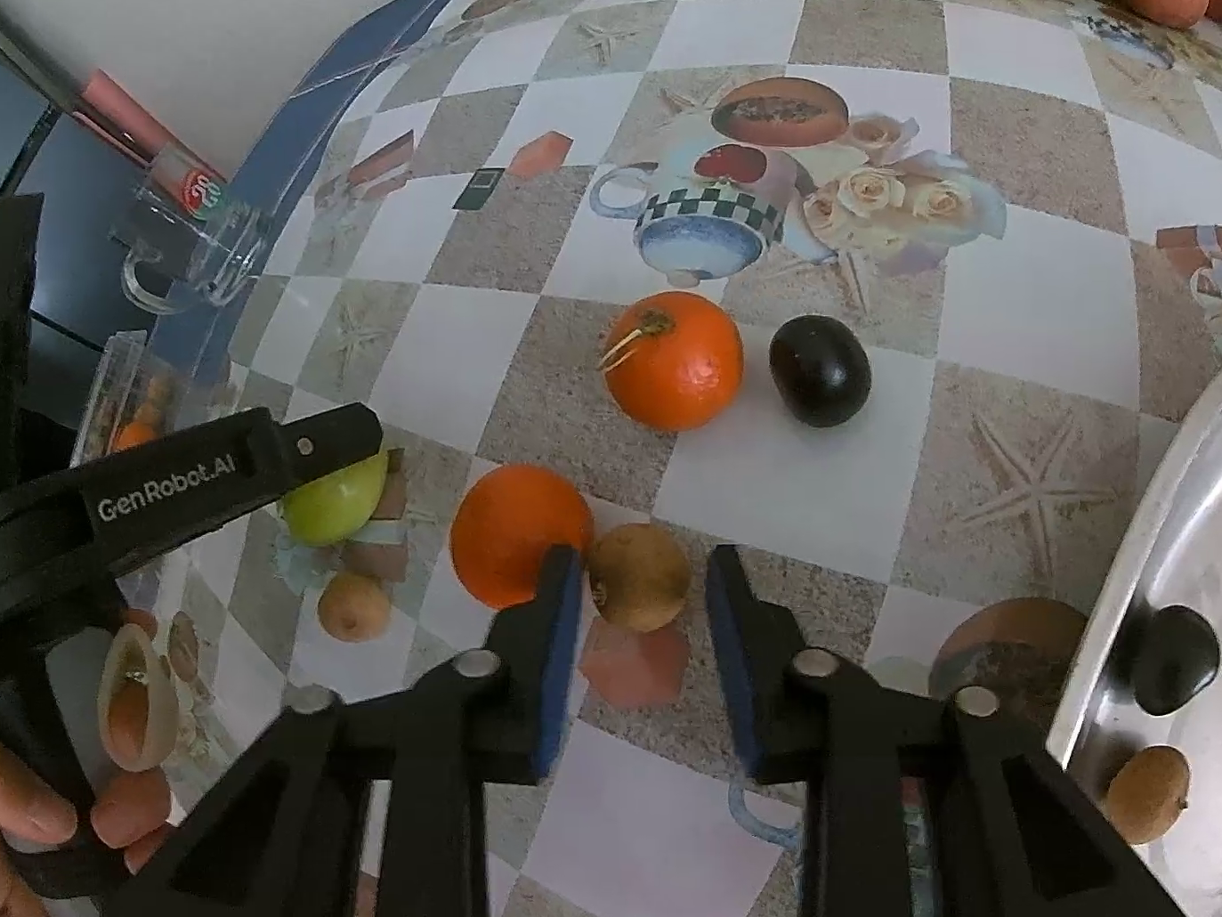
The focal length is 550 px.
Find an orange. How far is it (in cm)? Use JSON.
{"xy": [523, 510], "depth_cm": 13.1}
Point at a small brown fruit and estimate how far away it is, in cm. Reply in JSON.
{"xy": [355, 611], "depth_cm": 15.9}
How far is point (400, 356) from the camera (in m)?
0.211
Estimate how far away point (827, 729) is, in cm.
6.3
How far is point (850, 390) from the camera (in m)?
0.124
